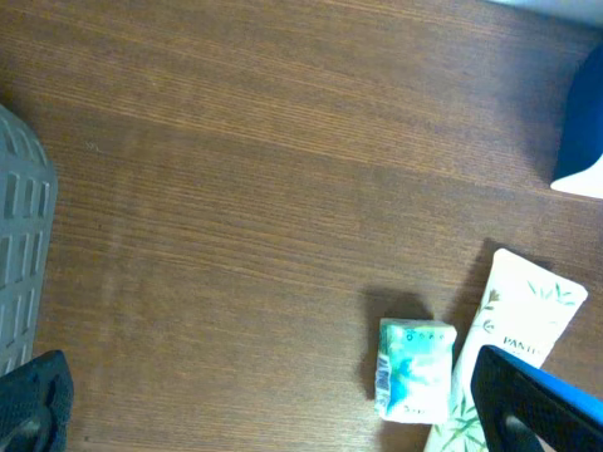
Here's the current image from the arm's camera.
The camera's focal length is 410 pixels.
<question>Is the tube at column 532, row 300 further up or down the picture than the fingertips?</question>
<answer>up</answer>
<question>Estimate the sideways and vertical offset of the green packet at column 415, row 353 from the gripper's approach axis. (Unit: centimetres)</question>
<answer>right 10.3; down 14.3</answer>
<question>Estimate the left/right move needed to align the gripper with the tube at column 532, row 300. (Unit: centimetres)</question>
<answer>right 19.7</answer>
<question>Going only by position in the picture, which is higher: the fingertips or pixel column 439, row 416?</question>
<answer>the fingertips</answer>
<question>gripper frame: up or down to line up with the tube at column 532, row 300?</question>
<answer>down</answer>
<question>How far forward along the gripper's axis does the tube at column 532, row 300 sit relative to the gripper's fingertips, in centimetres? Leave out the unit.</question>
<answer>18.4</answer>
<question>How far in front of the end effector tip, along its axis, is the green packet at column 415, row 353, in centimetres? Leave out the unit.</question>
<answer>15.7</answer>
